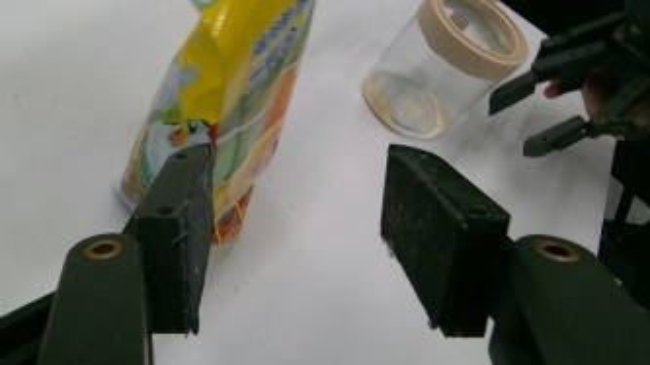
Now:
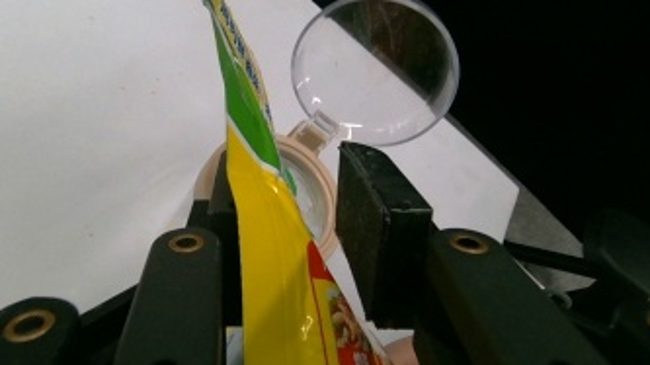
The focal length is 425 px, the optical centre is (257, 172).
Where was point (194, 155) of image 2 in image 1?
[368, 41]
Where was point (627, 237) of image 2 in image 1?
out of view
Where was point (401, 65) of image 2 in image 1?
out of view
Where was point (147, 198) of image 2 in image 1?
[345, 64]
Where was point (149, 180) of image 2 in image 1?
[343, 53]
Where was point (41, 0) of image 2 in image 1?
out of view
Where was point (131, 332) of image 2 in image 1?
on the gripper
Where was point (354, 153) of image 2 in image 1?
on the gripper
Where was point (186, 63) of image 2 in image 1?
out of view
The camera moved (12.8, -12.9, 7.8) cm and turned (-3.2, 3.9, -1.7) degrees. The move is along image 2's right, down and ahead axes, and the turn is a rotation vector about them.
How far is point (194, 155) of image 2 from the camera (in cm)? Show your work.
Same point in image 1: (368, 41)
Lens distortion: small
Without the rotation = (368, 41) rotated by (3.2, -3.9, 1.7) degrees = (344, 20)
Disparity in x = 344 - 194 = 150 px
Pixels from centre = 344 - 257 = 87 px
Depth = (focal length * move right - pixels from centre * move ahead) / disparity = (425 * 12.8 - 87 * 7.8) / 150 = (5440 - 678.6) / 150 = 4761.4 / 150 = 31.7 cm
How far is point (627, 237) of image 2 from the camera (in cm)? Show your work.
Same point in image 1: out of view, so can't triangulate
Depth ≈ 37.2 cm
